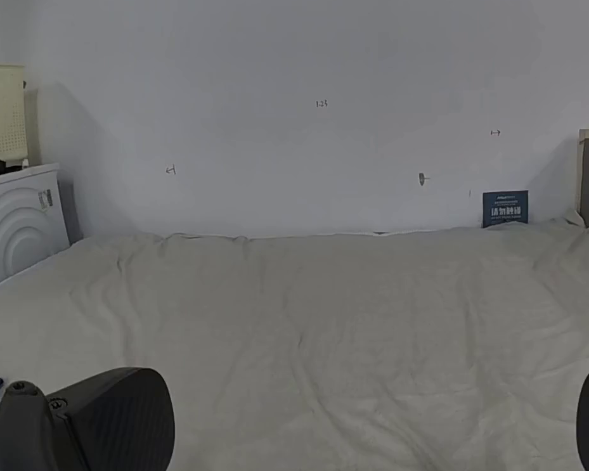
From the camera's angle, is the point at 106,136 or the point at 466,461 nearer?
the point at 466,461

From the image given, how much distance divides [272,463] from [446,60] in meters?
1.207

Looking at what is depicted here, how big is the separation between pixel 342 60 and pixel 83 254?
1.160 m

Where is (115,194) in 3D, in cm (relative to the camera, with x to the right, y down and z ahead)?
(-82.0, -16.0, 153.1)

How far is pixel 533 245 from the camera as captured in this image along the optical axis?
855mm

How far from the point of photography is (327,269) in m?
0.937

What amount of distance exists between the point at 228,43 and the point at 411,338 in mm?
1178

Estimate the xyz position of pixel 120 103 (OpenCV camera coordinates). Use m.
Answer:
(-0.781, -0.534, 1.401)

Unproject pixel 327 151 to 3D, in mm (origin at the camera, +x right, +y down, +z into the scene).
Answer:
(111, -292, 1234)

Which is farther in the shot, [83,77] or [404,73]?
[83,77]

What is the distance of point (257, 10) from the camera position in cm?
114.8

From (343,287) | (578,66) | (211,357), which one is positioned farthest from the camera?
(578,66)

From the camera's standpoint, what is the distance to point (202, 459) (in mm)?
398

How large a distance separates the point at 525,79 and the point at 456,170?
41.8cm

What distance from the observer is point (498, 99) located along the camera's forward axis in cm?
102.5

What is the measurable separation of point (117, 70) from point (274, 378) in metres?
1.438

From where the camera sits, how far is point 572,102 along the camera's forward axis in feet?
3.102

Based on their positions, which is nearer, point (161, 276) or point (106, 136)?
point (161, 276)

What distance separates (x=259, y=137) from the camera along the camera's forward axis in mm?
1283

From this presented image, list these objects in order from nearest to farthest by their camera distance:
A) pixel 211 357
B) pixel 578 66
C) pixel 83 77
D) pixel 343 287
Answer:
pixel 211 357, pixel 343 287, pixel 578 66, pixel 83 77

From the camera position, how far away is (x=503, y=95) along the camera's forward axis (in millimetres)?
1015

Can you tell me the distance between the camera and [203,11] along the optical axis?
119.8 cm

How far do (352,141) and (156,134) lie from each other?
0.804 m
